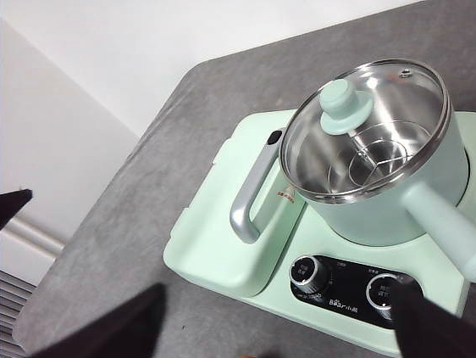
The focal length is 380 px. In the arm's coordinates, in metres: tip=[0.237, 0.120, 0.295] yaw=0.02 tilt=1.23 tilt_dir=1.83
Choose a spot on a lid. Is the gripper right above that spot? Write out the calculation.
Lid: at (365, 131)
Where the gripper would land: below the picture
Offset right in the picture ~ 0.018 m
Offset up in the picture ~ 0.219 m
Picture right, in the arm's axes = (cos(yaw), sin(yaw)) = (cos(0.02), sin(0.02)) = (1.000, 0.020)
Picture up, in the arm's axes = (-sin(yaw), cos(yaw)) = (-0.020, 1.000)
Move = offset right * picture right + offset up * picture up = 0.018 * (1.000, 0.020) + 0.219 * (-0.020, 1.000) = (0.014, 0.219) m
New position = tip + move = (0.237, 0.120) + (0.014, 0.219) = (0.251, 0.339) m
Length of the move = sqrt(0.014**2 + 0.219**2) = 0.219 m
Lined up (within 0.02 m)? 0.219 >= 0.02, so no
